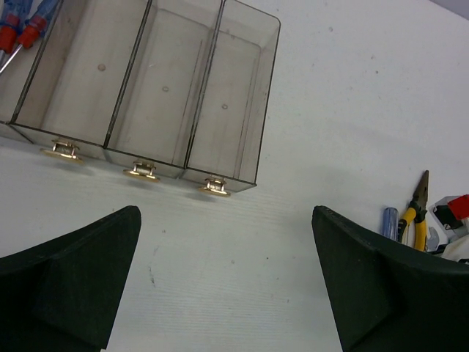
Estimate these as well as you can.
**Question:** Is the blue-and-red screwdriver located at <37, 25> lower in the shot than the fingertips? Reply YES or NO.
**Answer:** NO

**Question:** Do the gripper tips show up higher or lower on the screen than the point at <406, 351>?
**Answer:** Higher

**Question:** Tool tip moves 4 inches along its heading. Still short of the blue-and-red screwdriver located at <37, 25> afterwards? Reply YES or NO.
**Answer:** YES

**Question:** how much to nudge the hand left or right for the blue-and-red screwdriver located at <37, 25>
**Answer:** Left 8.4 inches

